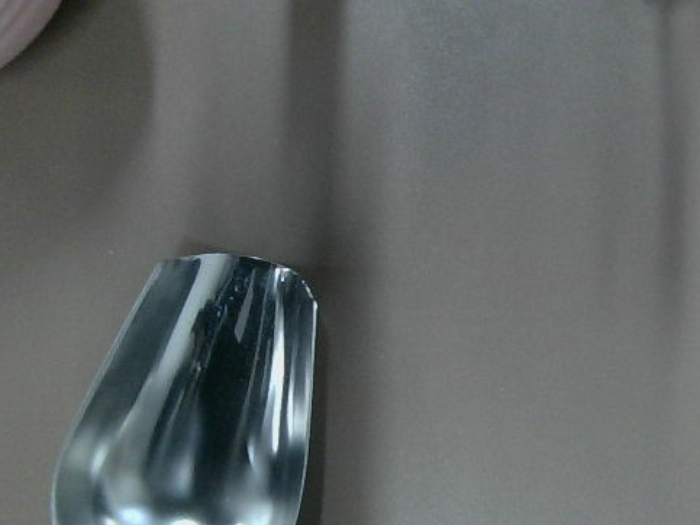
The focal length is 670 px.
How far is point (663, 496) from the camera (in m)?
0.30
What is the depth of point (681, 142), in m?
0.29
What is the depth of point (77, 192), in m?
0.30
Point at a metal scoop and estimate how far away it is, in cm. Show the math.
Location: (180, 477)
Edges: (60, 458), (301, 493)
Apparent size = √((301 − 60)² + (493 − 458)²) = 244 px
Actual size ≈ 9.4 cm
Distance from the camera = focal length × actual size ÷ apparent size = 670 × 9.4 ÷ 244 = 25.8 cm
